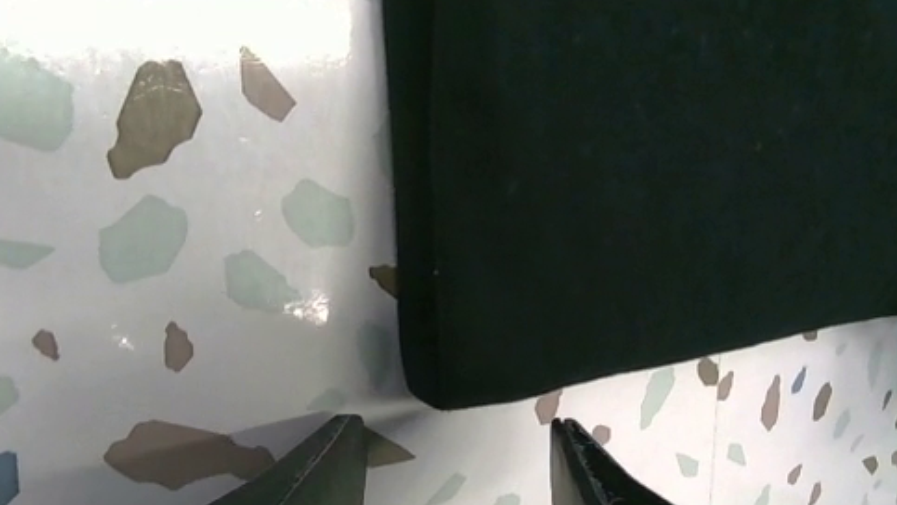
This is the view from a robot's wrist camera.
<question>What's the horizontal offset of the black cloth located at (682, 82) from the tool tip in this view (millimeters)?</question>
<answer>Right: 57 millimeters</answer>
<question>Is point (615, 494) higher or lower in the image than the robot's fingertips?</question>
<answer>Lower</answer>
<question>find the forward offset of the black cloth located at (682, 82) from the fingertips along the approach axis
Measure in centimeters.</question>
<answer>8.6 centimeters</answer>
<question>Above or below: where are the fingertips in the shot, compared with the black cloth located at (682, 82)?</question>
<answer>Below</answer>
